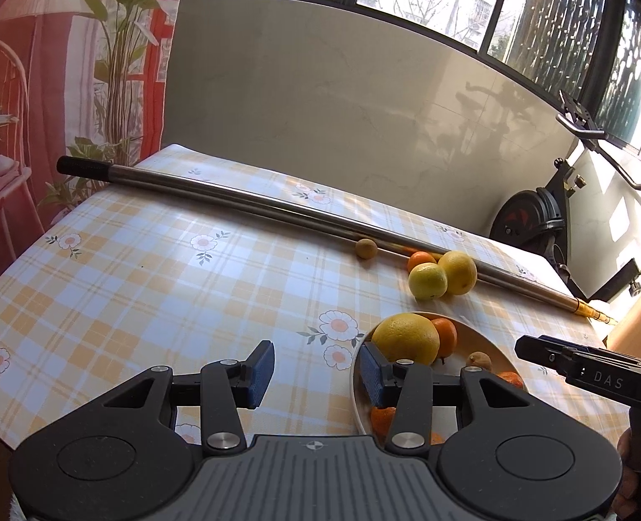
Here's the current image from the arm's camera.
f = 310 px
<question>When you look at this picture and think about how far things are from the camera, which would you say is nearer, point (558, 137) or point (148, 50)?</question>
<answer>point (148, 50)</answer>
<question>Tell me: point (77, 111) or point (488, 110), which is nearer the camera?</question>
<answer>point (77, 111)</answer>
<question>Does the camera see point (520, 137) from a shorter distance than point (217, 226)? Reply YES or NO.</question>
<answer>NO</answer>
